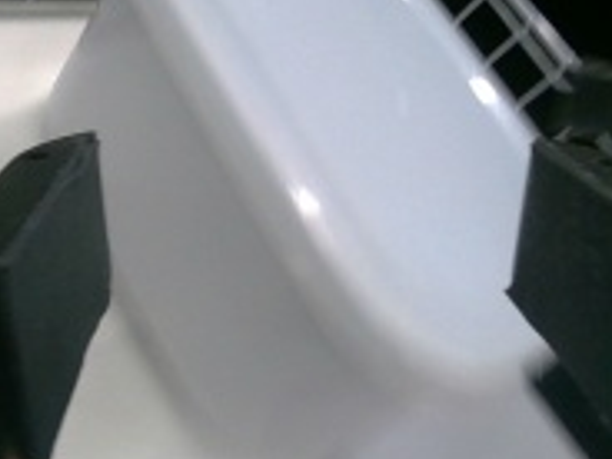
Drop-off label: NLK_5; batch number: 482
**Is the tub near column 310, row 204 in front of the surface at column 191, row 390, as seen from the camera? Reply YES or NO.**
YES

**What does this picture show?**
It shows a blurry close-up of a shiny white container between two dark gripper fingers.

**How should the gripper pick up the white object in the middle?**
Grip it gently by its rim, since its glossy surface may be slippery.

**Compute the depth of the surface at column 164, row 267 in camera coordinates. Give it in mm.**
366

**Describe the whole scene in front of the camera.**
A glossy white tub-like container with rounded edges fills most of the view, resting on a pale surface. Dark gripper fingers show at the left and right edges. Part of a light-coloured wire grid is visible in the upper right corner against a dark background.

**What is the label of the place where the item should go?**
NLK_5

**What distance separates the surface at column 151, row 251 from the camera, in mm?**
368

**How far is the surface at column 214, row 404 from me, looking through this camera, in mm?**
389

